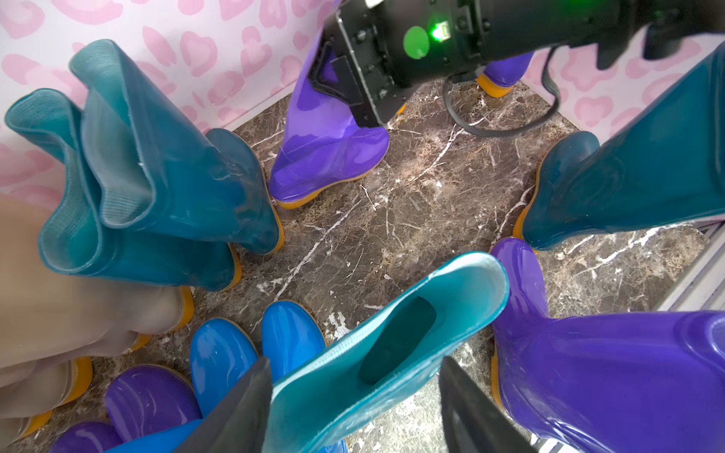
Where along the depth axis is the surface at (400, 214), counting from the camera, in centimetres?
45.8cm
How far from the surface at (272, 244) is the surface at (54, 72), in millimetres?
345mm
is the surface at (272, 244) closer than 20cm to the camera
No
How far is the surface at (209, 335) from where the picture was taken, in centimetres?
36.9cm
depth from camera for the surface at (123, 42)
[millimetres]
350mm
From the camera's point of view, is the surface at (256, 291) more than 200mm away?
Yes
